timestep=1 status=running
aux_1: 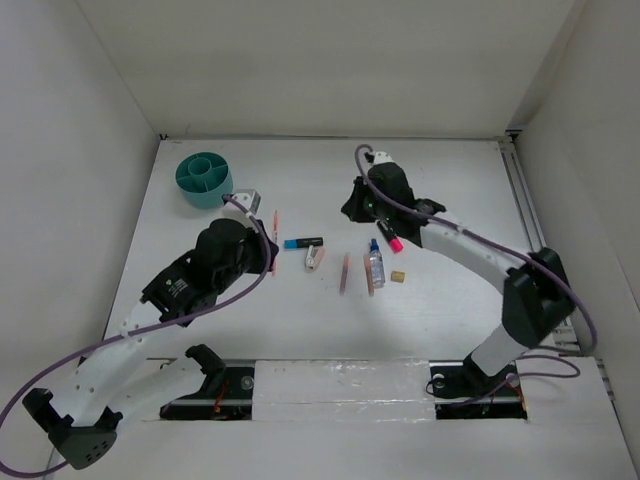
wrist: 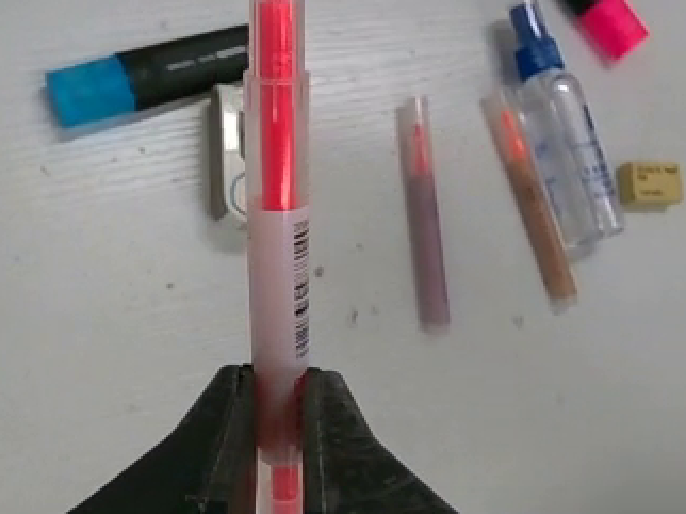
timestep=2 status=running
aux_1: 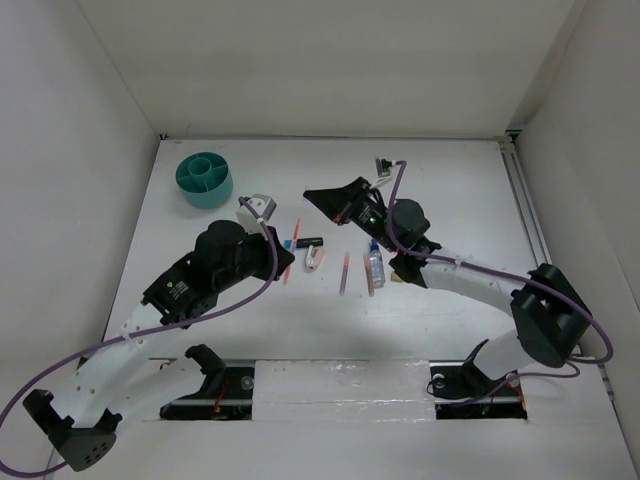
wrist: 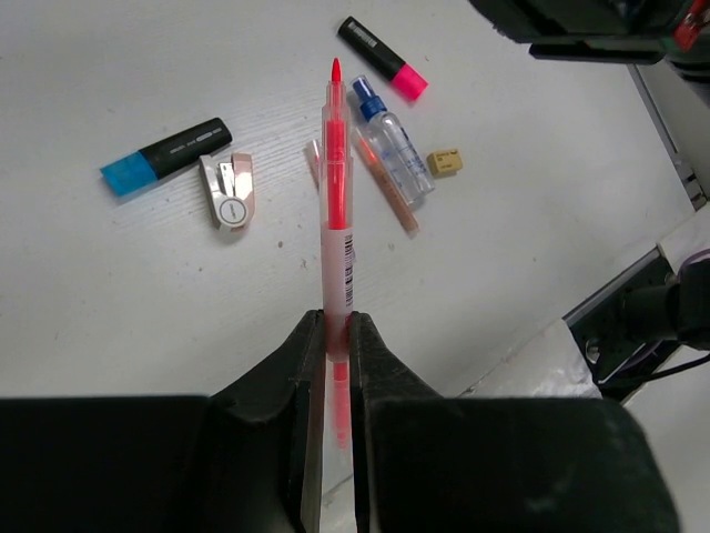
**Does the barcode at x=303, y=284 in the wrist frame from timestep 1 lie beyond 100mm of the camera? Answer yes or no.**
Yes

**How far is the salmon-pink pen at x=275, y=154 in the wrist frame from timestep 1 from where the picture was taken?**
128mm.

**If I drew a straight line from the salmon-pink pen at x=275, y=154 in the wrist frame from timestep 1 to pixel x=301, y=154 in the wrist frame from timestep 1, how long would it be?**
Estimated: 5mm.

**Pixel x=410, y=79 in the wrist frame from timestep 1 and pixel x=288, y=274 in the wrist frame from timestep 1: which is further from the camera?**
I think pixel x=410, y=79 in the wrist frame from timestep 1.

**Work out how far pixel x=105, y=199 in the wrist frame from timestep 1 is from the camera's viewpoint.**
367mm, roughly.

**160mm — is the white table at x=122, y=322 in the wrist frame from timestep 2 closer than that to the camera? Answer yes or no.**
No

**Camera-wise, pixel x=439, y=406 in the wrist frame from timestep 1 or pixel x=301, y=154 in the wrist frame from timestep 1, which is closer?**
Pixel x=301, y=154 in the wrist frame from timestep 1 is nearer.

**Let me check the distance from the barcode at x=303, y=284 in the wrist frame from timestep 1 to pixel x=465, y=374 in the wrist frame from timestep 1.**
I'd say 287mm.

